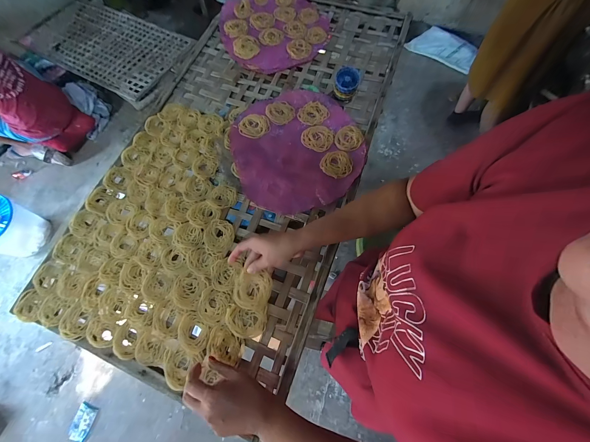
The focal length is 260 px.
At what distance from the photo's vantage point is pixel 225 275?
1.749 ft

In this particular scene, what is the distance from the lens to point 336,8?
843 millimetres

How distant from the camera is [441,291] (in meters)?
0.248

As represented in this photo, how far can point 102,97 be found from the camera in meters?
1.975

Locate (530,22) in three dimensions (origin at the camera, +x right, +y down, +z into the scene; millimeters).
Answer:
(884, -745, 961)

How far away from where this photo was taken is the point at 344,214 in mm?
454

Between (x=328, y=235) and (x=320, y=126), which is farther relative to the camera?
(x=320, y=126)

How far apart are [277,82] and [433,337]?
736mm

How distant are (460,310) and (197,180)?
585 millimetres

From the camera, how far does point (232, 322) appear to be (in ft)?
1.621

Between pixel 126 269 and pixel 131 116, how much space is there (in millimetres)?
2007

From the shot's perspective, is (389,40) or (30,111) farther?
(30,111)

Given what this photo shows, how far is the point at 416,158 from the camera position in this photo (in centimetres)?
169.2

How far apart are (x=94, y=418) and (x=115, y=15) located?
9.079 ft

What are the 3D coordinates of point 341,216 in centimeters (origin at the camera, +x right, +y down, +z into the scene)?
(8.2, -0.7, 45.3)

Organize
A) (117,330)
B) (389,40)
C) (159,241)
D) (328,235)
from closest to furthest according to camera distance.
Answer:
(328,235), (117,330), (159,241), (389,40)

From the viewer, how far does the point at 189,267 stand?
1.779 feet

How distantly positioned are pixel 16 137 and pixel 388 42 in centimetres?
224.8

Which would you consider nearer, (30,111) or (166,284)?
(166,284)

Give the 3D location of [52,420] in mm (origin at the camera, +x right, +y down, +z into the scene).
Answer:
(-1210, 993, 1276)

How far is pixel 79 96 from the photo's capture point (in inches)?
73.65

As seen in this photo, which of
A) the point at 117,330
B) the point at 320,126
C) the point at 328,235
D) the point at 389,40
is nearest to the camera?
the point at 328,235

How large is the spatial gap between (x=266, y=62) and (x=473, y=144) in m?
0.663
